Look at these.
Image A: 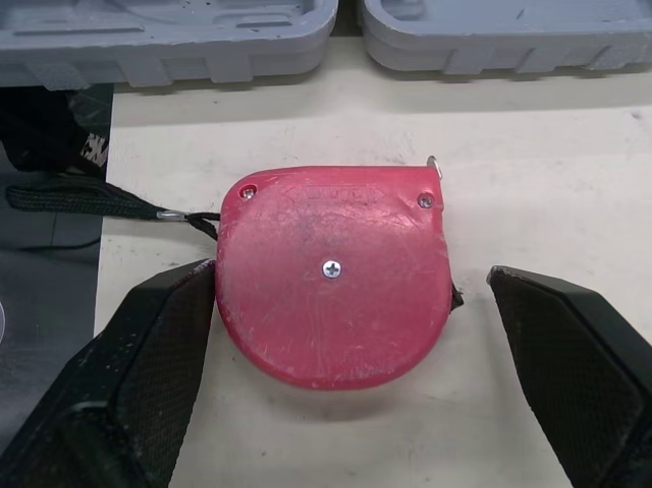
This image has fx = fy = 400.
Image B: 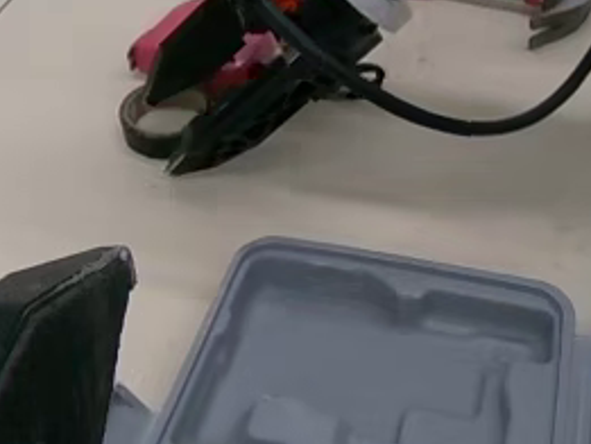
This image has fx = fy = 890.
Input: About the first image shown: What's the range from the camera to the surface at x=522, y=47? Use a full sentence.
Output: The distance between the lens and the surface at x=522, y=47 is 120 mm.
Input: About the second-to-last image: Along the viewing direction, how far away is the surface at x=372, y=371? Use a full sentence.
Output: The surface at x=372, y=371 sits 85 mm from the camera.
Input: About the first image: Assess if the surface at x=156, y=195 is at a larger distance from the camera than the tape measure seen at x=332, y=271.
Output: Yes.
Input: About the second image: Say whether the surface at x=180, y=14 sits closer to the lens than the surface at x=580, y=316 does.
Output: No.
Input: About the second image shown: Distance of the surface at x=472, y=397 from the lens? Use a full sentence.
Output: The distance from the camera to the surface at x=472, y=397 comes out to 285 mm.
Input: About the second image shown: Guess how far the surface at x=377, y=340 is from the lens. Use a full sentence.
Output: The distance from the camera to the surface at x=377, y=340 is 306 mm.
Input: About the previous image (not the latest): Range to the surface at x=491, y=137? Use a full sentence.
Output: The range from the camera to the surface at x=491, y=137 is 128 mm.
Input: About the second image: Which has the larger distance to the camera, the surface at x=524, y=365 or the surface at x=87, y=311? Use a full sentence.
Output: Checking the surface at x=524, y=365 against the surface at x=87, y=311, the farther from the camera turns out to be the surface at x=524, y=365.
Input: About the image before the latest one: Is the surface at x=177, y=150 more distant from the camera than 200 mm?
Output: No.
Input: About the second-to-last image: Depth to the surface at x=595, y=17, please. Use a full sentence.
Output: The surface at x=595, y=17 lies at roughly 137 mm from the camera.
